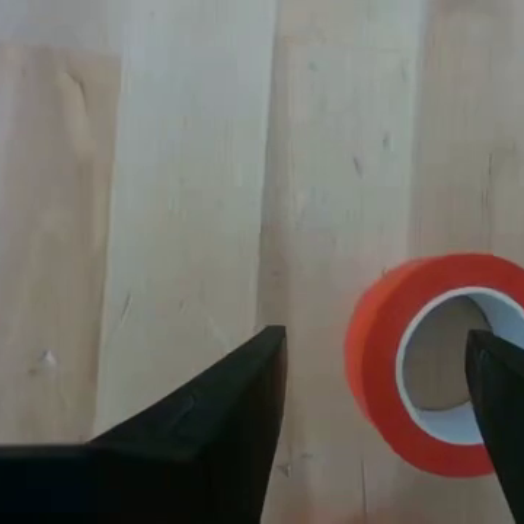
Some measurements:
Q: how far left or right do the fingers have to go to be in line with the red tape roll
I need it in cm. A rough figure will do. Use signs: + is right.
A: +2
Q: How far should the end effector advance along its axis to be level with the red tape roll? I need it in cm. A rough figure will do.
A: 2
